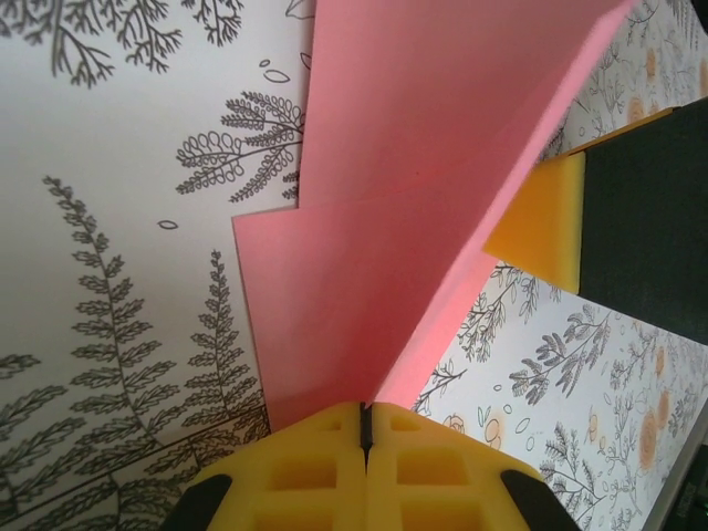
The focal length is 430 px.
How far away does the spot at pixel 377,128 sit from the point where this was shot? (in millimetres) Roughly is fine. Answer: 92
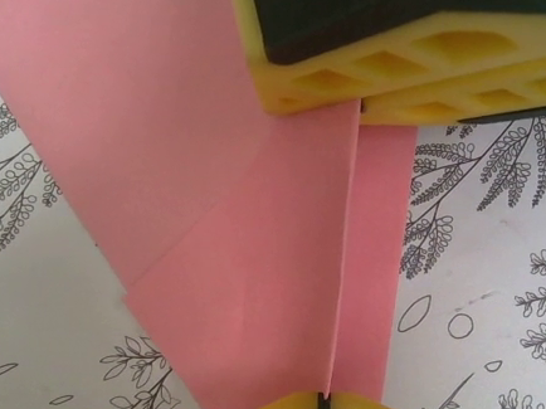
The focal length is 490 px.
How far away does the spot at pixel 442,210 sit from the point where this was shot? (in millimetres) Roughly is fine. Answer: 122
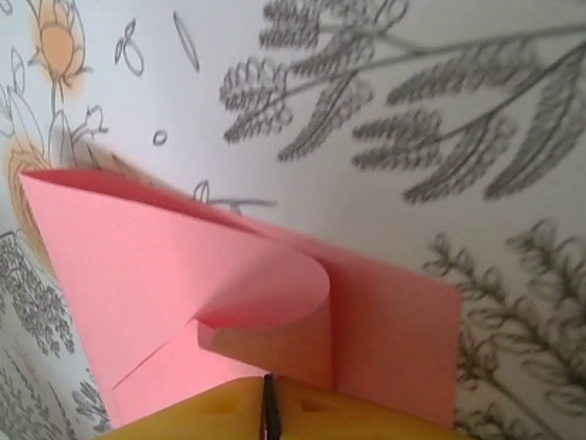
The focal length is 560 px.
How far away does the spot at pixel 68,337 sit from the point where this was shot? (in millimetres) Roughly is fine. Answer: 162
